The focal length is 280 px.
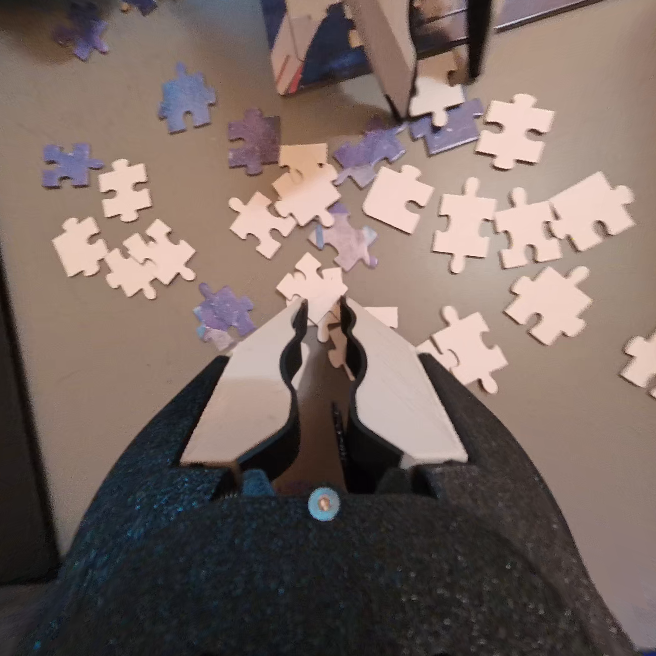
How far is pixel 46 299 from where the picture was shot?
0.585 feet

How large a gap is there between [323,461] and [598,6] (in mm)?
278

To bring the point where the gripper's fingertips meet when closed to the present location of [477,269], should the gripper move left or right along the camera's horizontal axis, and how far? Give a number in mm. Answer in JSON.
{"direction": "right", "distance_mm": 81}

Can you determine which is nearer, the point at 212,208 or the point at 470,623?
the point at 470,623

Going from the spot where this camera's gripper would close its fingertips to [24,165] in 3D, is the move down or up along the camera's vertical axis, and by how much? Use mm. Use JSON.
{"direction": "up", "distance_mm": 92}

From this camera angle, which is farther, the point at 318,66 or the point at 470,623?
the point at 318,66

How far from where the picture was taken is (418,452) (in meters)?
0.06

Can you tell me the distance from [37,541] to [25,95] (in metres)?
0.28

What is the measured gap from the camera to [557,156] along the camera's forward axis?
0.469ft

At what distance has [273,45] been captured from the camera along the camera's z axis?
16.1 cm

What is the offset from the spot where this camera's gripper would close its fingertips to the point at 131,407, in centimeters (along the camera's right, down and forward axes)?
(-12.1, 6.4, 1.8)

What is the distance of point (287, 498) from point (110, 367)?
176 millimetres

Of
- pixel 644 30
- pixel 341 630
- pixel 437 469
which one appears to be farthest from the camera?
pixel 644 30

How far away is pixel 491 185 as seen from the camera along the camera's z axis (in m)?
0.15

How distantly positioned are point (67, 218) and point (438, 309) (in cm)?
23.8

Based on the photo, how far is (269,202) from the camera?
0.16 meters

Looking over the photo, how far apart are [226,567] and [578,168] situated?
21.2 centimetres

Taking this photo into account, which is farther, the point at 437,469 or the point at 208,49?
the point at 208,49

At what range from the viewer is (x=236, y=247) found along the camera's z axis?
0.538 feet

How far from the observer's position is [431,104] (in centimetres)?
14.8

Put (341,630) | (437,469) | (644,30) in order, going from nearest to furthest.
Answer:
(341,630) → (437,469) → (644,30)

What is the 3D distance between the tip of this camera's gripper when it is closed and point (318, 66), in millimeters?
136

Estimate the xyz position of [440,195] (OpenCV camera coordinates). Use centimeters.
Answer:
(6.1, -7.2, 15.0)

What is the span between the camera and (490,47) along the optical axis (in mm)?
147

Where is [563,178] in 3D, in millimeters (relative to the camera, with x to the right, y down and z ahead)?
(122, -77, 142)

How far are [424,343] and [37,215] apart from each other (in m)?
0.26

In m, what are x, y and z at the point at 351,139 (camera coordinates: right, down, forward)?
(0.013, -0.107, 0.156)
